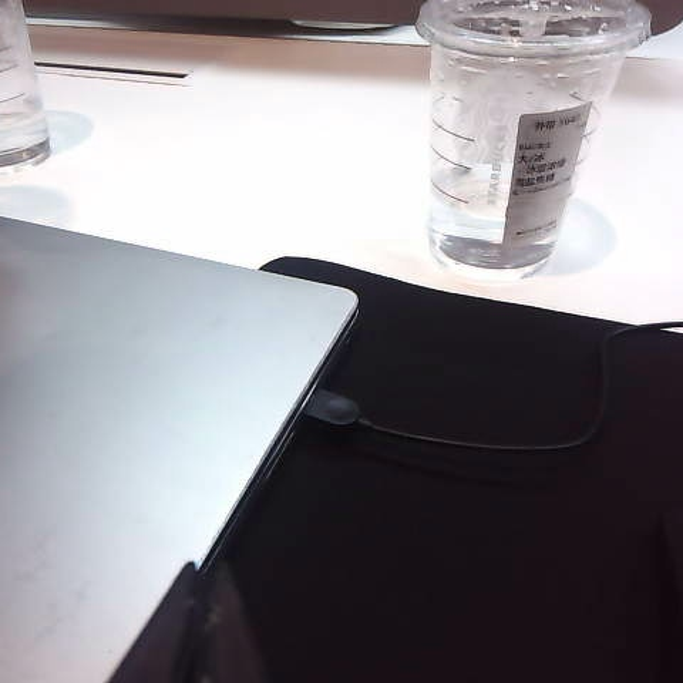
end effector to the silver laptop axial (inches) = 5.3
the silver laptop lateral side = left
